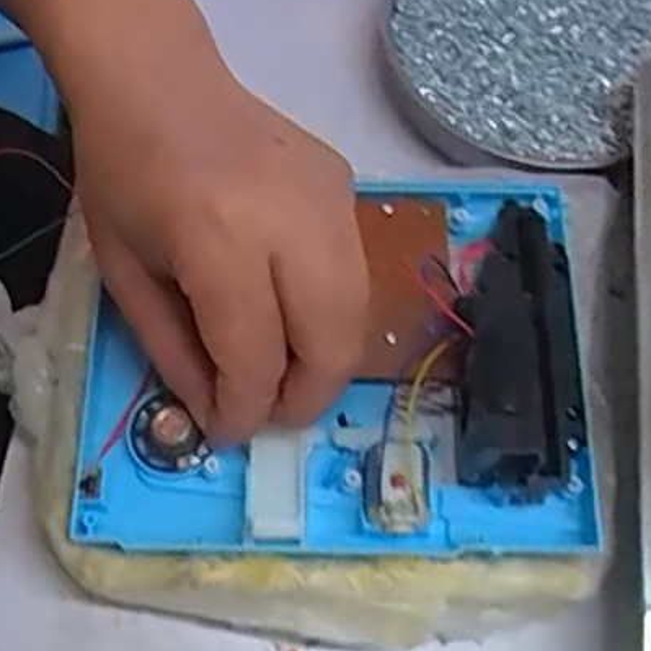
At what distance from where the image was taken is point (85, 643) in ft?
0.982

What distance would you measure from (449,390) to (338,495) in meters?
0.052

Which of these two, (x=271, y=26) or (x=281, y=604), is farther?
(x=271, y=26)

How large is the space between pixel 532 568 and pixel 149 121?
0.588 feet

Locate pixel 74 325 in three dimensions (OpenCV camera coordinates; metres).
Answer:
(-0.086, 0.000, 0.308)

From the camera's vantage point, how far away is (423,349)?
1.007 feet

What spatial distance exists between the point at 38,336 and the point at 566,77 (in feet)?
0.792

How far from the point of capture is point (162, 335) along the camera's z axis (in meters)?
0.278

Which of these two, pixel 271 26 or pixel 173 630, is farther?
pixel 271 26

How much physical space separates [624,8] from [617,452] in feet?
0.675

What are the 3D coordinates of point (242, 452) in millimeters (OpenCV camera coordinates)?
(-27, 41, 293)

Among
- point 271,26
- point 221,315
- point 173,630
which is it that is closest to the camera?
point 221,315

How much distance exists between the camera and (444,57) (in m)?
0.396

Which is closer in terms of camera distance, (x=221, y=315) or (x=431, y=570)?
(x=221, y=315)

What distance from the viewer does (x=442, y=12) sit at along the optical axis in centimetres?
40.0

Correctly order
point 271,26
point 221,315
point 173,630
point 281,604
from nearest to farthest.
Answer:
point 221,315
point 281,604
point 173,630
point 271,26

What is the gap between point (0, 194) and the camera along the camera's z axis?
1.248 feet

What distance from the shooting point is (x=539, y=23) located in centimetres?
40.4

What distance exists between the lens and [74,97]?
0.285 metres

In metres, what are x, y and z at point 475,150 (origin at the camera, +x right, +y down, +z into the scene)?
(0.059, -0.069, 0.367)

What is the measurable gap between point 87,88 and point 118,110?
0.050ft

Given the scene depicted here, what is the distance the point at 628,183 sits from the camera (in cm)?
34.8

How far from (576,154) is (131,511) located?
0.722ft
